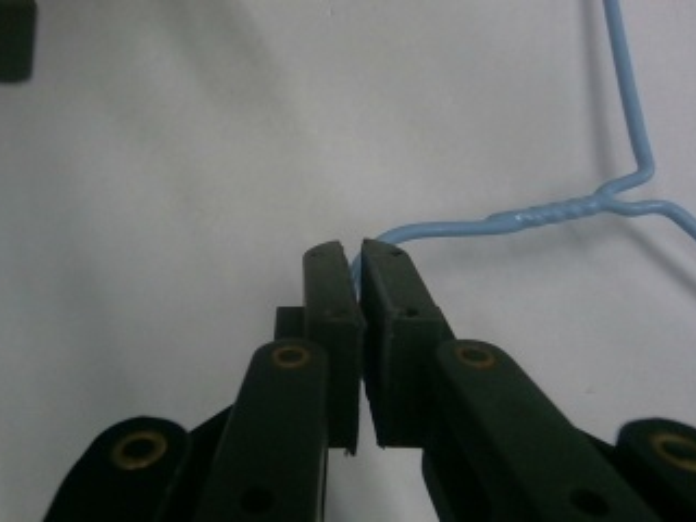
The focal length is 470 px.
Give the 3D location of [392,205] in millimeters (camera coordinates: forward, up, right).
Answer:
(150, 17, 14)

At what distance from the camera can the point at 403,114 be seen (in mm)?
162

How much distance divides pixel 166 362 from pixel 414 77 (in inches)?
4.91

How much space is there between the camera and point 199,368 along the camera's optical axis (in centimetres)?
12.9

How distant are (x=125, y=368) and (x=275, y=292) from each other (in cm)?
4.7

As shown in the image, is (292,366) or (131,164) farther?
(131,164)

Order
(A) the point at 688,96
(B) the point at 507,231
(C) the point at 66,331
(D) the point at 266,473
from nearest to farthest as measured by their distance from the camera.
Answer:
(D) the point at 266,473 < (C) the point at 66,331 < (B) the point at 507,231 < (A) the point at 688,96

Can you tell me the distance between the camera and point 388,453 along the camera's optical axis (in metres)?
0.124

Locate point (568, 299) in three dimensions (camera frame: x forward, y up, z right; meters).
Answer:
(0.143, -0.011, 0.064)

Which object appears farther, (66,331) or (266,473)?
(66,331)

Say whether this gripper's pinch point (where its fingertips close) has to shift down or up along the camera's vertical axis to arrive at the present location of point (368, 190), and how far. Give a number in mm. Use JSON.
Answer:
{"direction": "up", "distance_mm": 29}

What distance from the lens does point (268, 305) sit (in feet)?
0.446

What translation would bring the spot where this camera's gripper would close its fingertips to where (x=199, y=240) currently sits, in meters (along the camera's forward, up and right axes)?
(0.029, 0.013, -0.045)

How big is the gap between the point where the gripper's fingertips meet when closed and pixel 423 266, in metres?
0.039

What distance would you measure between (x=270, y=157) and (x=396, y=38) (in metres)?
0.067

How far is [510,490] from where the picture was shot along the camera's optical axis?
5.1cm

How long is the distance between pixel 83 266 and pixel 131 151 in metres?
0.041

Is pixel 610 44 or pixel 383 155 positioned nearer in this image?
pixel 383 155

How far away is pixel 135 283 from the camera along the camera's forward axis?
0.135 metres

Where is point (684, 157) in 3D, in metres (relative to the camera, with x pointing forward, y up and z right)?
(0.163, 0.034, 0.109)

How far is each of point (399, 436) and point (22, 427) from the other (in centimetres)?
10.6

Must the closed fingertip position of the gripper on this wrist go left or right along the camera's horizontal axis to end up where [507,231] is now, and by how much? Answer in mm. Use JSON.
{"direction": "right", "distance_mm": 49}

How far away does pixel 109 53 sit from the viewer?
162 mm

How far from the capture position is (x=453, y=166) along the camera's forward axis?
156 mm

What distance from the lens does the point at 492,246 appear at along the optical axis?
147mm

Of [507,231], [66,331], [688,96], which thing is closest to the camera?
[66,331]

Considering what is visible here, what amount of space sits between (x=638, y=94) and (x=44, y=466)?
8.58 inches
